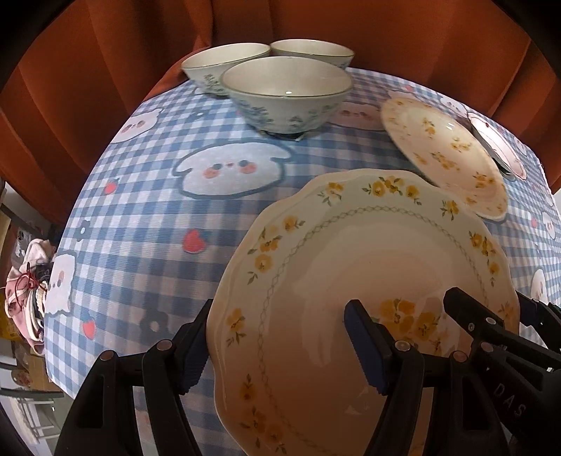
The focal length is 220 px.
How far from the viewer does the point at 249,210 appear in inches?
6.87

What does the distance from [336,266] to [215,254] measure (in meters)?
0.090

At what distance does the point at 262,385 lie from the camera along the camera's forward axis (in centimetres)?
9.4

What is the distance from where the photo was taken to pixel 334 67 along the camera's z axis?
167 mm

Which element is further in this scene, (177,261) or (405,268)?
(177,261)

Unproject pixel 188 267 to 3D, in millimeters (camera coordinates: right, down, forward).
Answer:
(-72, 17, 155)

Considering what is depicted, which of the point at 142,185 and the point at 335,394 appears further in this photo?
the point at 142,185

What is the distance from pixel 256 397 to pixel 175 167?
216mm

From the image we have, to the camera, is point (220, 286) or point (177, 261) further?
point (177, 261)

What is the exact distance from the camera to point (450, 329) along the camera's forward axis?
0.109 metres

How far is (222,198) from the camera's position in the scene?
7.07 inches

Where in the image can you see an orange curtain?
(105,53)

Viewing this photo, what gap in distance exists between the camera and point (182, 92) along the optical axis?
0.276 metres

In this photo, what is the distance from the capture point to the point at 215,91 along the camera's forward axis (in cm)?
23.0

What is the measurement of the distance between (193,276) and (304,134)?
0.180 m

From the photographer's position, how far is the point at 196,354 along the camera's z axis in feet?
0.252

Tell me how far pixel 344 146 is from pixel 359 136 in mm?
31

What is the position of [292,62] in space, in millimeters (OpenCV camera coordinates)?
(11, -208, 180)
